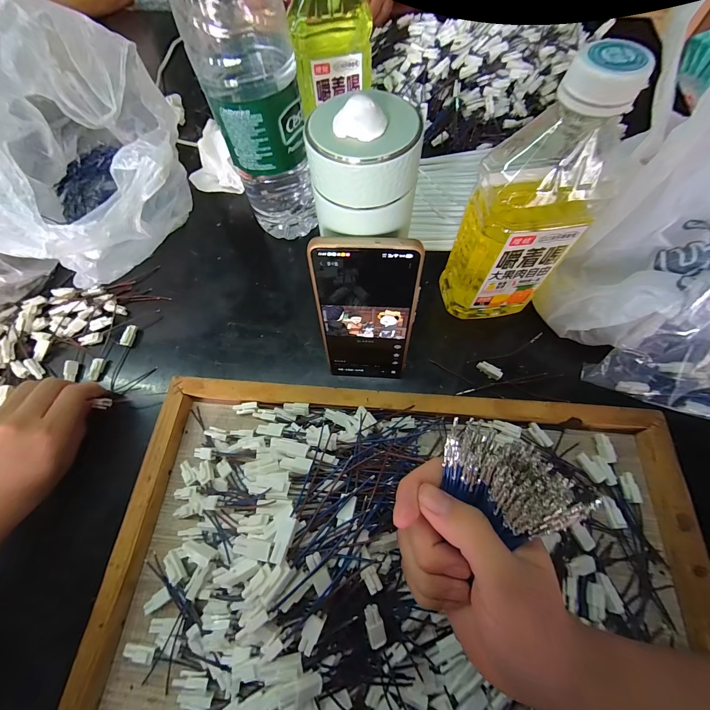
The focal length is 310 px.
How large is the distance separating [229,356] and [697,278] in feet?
1.593

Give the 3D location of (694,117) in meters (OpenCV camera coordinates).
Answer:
(0.224, -0.157, 0.204)

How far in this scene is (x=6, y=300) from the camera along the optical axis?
0.387 metres

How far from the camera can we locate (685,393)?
30.8 cm

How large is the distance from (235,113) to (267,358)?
0.780 ft

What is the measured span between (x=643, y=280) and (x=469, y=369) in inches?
7.06

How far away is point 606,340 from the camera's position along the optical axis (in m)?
0.325

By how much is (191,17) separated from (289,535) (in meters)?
0.389

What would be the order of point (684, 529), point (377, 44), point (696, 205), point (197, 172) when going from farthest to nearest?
point (377, 44) → point (197, 172) → point (696, 205) → point (684, 529)

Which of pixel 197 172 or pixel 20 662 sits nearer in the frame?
pixel 20 662

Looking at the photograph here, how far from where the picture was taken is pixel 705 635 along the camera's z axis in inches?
9.04

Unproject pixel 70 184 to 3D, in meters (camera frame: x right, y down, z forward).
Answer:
(-0.449, -0.269, 0.488)

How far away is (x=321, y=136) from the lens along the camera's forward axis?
0.177m

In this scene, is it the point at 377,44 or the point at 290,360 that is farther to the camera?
the point at 377,44

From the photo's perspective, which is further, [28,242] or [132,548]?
[28,242]

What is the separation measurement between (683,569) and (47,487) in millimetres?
558

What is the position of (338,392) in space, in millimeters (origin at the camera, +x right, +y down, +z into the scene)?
(-17, 37, 311)

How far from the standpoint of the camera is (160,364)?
366 mm

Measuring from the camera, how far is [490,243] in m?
0.257

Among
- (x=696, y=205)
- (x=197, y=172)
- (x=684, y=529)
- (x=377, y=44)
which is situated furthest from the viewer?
(x=377, y=44)

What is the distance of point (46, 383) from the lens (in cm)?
30.1

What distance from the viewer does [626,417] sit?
29.6 centimetres

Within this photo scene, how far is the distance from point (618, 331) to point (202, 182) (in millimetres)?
571
